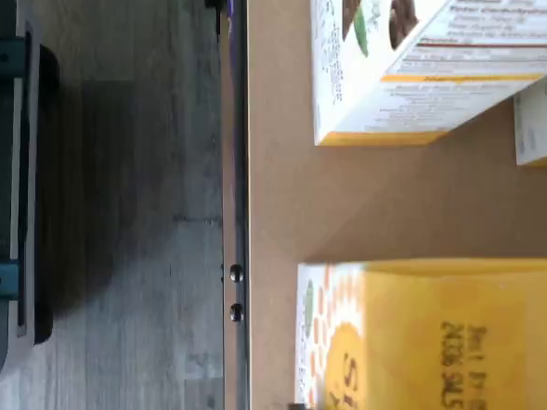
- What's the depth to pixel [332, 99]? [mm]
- 211 mm
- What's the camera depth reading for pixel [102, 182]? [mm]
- 955 mm
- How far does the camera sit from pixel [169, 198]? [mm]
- 965 mm
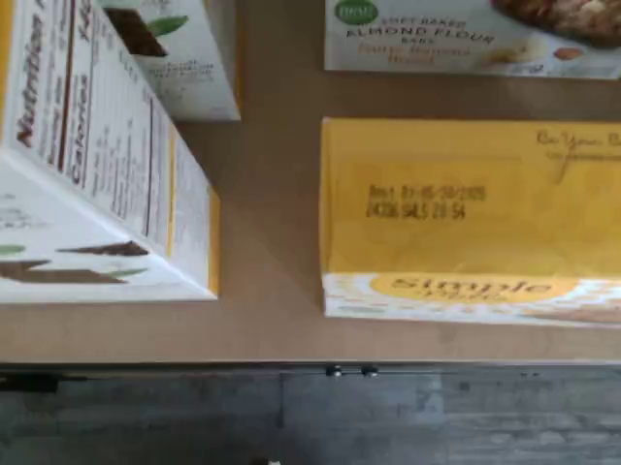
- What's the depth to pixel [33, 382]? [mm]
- 893 mm
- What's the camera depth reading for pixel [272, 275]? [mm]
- 291 mm
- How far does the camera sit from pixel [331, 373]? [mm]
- 329 mm
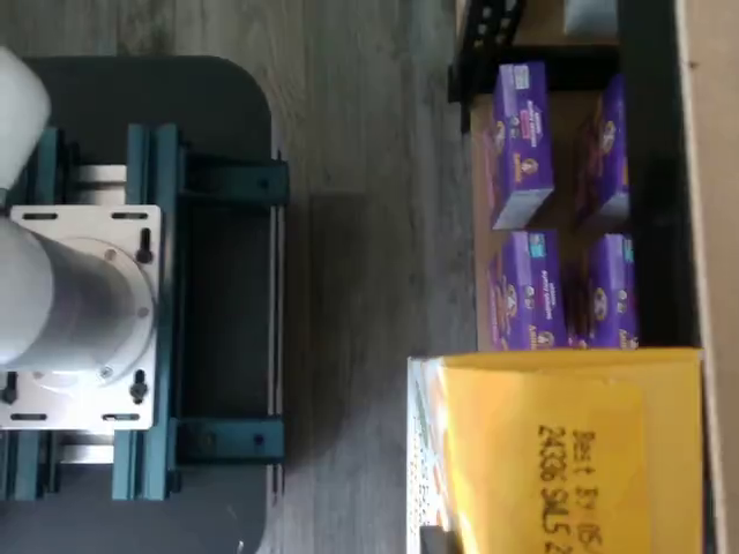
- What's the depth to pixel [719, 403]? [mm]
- 259 mm
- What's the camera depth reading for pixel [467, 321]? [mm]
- 995 mm
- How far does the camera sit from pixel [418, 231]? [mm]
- 1014 mm
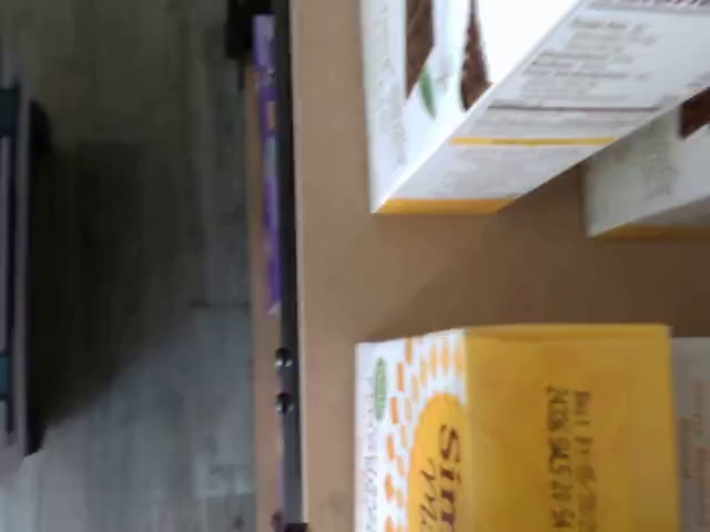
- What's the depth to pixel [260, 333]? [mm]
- 908 mm
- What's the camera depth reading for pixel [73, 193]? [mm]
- 947 mm
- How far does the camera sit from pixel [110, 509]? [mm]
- 908 mm
